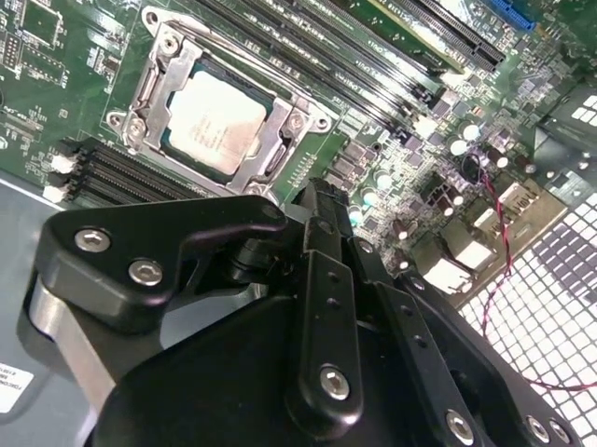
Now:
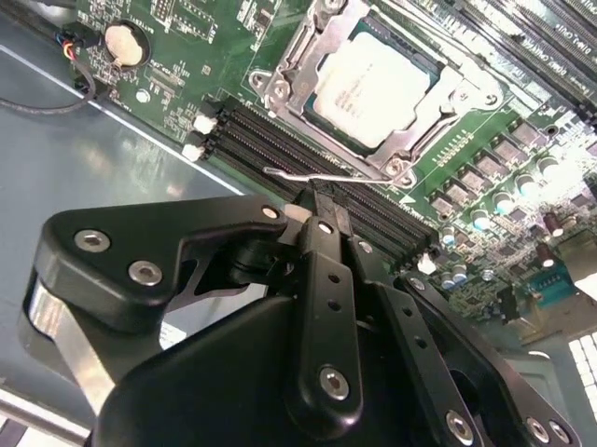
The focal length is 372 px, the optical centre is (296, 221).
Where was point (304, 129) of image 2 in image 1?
[166, 164]
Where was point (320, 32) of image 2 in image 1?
[164, 73]
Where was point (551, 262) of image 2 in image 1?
[406, 264]
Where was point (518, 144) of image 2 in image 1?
[354, 161]
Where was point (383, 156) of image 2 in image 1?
[241, 183]
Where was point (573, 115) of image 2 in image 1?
[389, 133]
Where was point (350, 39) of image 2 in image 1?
[190, 78]
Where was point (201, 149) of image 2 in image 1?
[64, 190]
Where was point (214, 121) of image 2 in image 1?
[73, 161]
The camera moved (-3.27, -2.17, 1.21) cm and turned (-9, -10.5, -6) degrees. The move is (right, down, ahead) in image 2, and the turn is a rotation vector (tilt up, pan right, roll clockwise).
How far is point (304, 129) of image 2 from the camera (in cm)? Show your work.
Match in image 1: (166, 164)
Lens distortion: small
Without the rotation = (166, 164) rotated by (9, 10.5, 6) degrees = (245, 96)
Disparity in x = 245 - 304 = -59 px
Pixels from centre = 245 - 296 = -51 px
Depth = (focal length * move right - pixels from centre * move ahead) / disparity = (372 * (-3.27) - (-51) * 1.21) / (-59) = (-1216.44 - (-61.71)) / (-59) = -1154.73 / (-59) = 19.6 cm
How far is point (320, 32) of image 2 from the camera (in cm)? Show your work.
Match in image 1: (164, 73)
Lens distortion: small
Without the rotation = (164, 73) rotated by (9, 10.5, 6) degrees = (249, -2)
Disparity in x = 249 - 320 = -71 px
Pixels from centre = 249 - 296 = -47 px
Depth = (focal length * move right - pixels from centre * move ahead) / disparity = (372 * (-3.27) - (-47) * 1.21) / (-71) = (-1216.44 - (-56.87)) / (-71) = -1159.57 / (-71) = 16.3 cm
